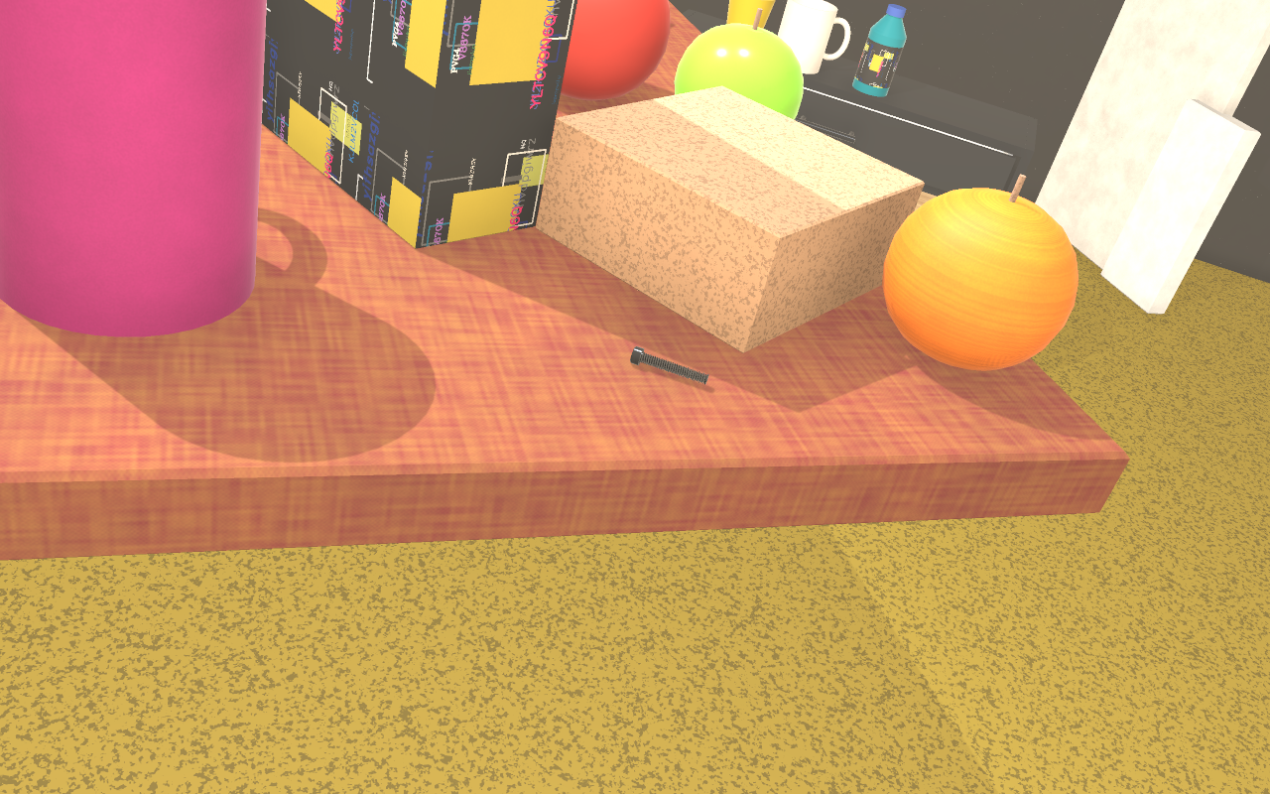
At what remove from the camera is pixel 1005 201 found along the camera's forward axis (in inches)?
16.55

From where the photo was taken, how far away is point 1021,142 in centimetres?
190.3

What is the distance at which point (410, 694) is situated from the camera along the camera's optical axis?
1379 millimetres

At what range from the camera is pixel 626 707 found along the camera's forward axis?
4.712 feet

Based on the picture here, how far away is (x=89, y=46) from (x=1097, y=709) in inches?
64.43

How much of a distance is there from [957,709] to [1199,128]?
1804 mm

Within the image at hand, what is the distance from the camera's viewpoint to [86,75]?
11.84 inches

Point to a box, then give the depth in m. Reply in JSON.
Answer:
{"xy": [723, 209], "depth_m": 0.406}

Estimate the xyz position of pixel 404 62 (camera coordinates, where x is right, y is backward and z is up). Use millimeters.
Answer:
(-82, -407, 119)

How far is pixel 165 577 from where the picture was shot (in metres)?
1.448

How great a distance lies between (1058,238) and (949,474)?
97 millimetres

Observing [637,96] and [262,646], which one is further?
[262,646]

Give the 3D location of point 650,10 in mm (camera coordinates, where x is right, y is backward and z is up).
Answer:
(8, -569, 192)

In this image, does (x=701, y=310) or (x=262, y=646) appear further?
(x=262, y=646)

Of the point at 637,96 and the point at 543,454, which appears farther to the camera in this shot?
the point at 637,96

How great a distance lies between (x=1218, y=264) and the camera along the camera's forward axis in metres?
3.258

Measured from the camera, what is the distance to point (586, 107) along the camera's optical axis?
0.602 meters

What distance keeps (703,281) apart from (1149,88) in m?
2.873
